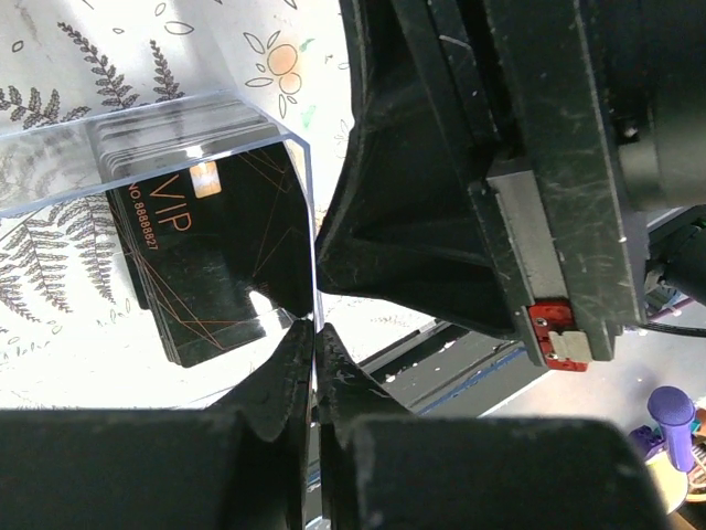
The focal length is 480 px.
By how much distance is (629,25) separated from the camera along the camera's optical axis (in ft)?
0.227

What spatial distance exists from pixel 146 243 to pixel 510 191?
11.4 centimetres

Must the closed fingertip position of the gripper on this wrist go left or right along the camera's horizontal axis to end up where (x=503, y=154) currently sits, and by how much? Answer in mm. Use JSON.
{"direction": "right", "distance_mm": 39}

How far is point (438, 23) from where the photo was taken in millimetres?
77

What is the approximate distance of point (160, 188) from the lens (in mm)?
141

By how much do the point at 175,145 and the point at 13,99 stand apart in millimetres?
61

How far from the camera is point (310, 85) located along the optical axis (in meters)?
0.199

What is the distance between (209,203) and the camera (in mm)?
152

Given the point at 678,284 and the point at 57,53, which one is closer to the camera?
the point at 57,53

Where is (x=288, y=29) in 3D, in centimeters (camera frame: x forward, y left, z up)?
(18.3, 2.5, 9.1)

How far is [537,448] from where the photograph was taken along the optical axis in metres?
0.033

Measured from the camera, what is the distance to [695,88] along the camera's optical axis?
0.069 meters

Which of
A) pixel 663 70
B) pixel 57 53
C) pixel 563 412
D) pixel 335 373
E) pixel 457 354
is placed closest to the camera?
pixel 663 70

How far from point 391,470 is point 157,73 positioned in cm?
17.5

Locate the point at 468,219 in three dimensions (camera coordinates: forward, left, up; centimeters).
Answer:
(11.7, -2.8, 1.1)

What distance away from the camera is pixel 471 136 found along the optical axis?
0.088m

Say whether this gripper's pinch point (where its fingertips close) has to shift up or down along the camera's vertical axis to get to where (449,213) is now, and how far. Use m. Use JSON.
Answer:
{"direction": "up", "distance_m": 0.033}

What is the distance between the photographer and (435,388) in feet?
1.240

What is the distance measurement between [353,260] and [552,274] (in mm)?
68

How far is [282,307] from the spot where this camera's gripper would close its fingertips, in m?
0.043

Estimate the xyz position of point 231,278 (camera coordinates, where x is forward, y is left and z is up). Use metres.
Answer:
(0.171, 0.045, -0.005)

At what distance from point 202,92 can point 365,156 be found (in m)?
0.095

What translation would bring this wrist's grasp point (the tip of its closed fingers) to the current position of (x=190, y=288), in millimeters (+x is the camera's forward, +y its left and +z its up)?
(16, 45, 12)

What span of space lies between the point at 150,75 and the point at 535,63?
0.146m

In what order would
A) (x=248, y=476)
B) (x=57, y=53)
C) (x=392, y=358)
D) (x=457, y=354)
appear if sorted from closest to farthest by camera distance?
(x=248, y=476) < (x=57, y=53) < (x=392, y=358) < (x=457, y=354)

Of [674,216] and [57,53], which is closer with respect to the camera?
[57,53]

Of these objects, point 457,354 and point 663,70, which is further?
point 457,354
